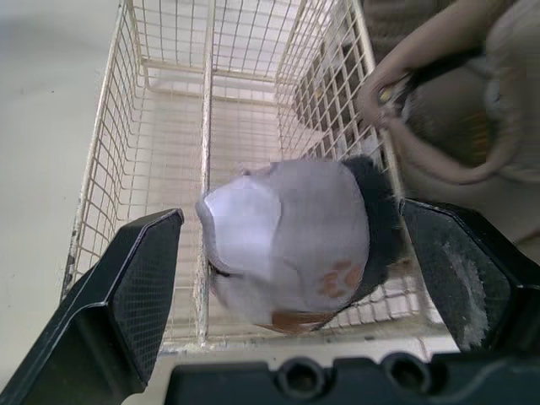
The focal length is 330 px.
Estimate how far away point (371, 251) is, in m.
0.11
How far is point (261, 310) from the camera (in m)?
0.11
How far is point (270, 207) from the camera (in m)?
0.10
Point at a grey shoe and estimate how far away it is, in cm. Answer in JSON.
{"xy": [287, 245], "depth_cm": 9.6}
